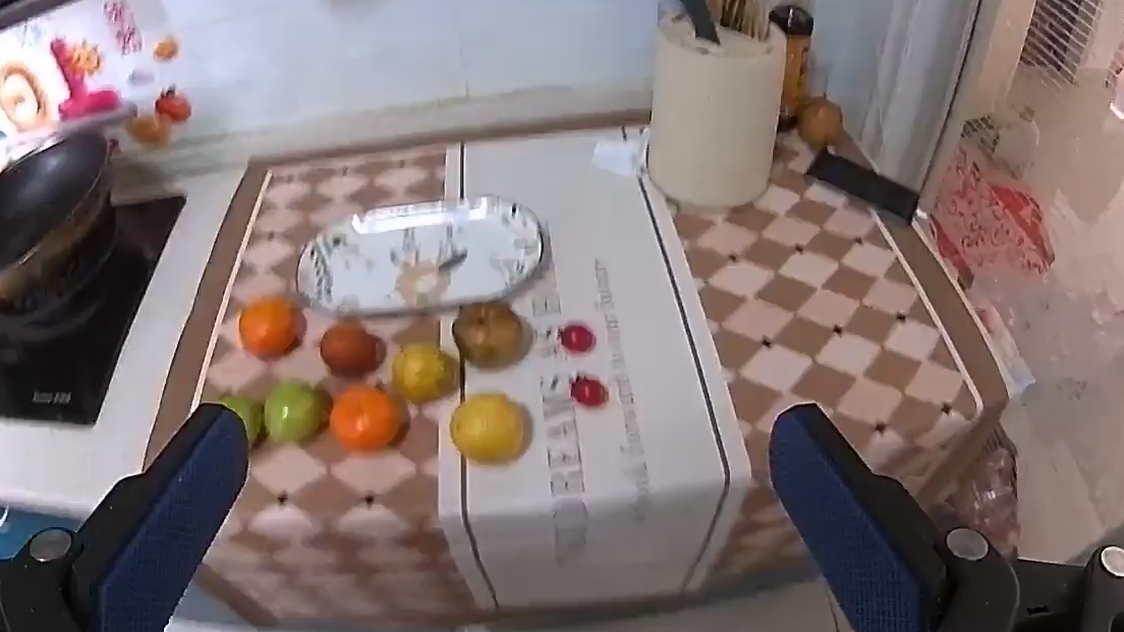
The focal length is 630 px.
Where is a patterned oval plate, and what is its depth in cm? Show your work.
Pixel: (418, 255)
Opposite edges: (298, 270), (544, 245)
Span in the image = sqrt((544 - 298)^2 + (270 - 245)^2) = 247 px
Physical span: about 27.7 cm
Depth = focal length * physical span / span in the image = 630 * 27.7 / 247 = 70.7 cm
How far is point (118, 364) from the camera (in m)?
0.63
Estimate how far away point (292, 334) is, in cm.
62.2
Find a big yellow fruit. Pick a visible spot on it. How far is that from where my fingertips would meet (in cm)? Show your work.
Where the fingertips would meet: pixel (513, 401), depth: about 12.9 cm
Big yellow fruit: pixel (487, 425), depth: about 50.8 cm
Forward = object depth - fingertip depth = 50.8 - 12.9 = 37.9 cm
Right of the fingertips: about -1.9 cm
Down from the fingertips: about 12.9 cm
Straight-line distance = sqrt(forward^2 + right^2 + down^2) = sqrt(37.9^2 + (-1.9)^2 + 12.9^2) = 40.1 cm
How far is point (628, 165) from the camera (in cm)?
78.6
